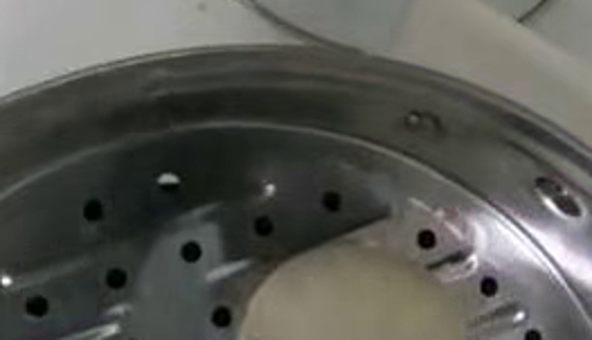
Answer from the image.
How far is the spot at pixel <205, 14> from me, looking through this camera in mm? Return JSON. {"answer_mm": 392}
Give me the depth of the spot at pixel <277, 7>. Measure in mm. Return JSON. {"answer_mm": 396}
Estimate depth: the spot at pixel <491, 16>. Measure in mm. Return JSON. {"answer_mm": 417}
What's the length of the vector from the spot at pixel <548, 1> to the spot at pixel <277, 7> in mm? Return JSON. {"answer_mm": 160}
